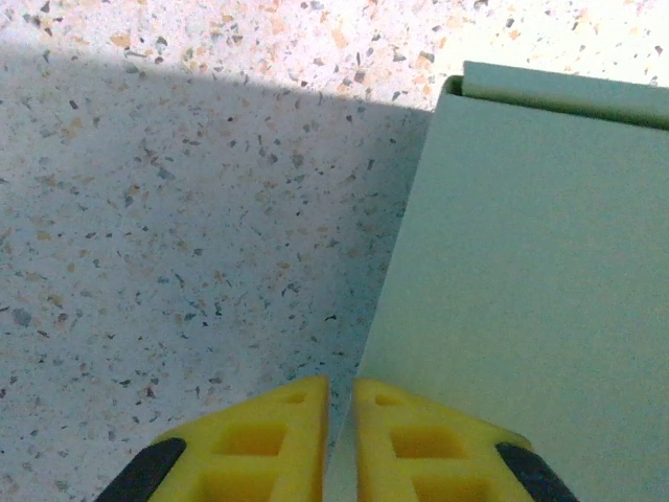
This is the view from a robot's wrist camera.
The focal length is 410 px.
What distance separates the point at 17,425 from the camera?
1. 11.8 inches
2. 19.3 inches
3. 4.4 inches
4. 7.3 inches
3.
what is distance of the point at 89,392 to the camera
1. 2.8 inches
2. 4.5 inches
3. 7.2 inches
4. 1.8 inches
2.
Estimate the camera's range to the point at 226,429.
1. 2.7 inches
2. 1.4 inches
1.
Depth estimate for the point at 207,121, please.
1. 4.3 inches
2. 2.7 inches
1.
i need the depth for the point at 81,56
1. 12.4 inches
2. 4.0 inches
3. 7.0 inches
4. 2.2 inches
2.
